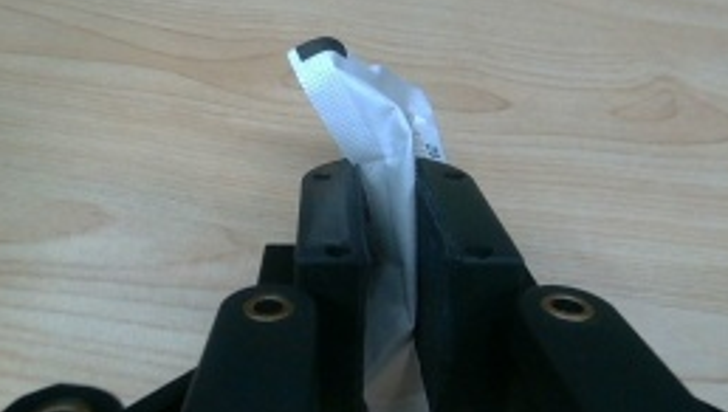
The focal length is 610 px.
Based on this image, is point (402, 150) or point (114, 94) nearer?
point (402, 150)

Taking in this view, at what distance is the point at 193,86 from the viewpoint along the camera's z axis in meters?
0.172

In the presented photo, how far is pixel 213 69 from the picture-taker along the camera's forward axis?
0.176 meters

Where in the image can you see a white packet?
(373, 125)

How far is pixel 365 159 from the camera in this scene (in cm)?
11.1

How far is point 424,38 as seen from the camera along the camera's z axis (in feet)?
0.622

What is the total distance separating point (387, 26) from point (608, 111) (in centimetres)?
6.9

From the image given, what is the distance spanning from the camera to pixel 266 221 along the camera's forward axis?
0.490 ft

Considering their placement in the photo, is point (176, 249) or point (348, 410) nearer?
point (348, 410)

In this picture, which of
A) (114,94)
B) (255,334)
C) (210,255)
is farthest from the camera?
(114,94)

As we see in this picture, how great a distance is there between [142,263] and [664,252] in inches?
4.91

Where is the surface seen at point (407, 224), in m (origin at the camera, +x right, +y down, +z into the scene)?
(0.007, 0.003, 0.099)

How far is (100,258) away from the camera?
0.460 ft

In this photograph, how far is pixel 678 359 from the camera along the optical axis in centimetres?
13.8

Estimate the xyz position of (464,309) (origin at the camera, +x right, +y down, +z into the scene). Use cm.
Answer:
(1.2, 1.3, 7.9)

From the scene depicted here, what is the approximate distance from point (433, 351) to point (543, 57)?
0.423 feet

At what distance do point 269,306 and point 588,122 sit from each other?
0.129m

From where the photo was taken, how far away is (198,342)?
131 millimetres
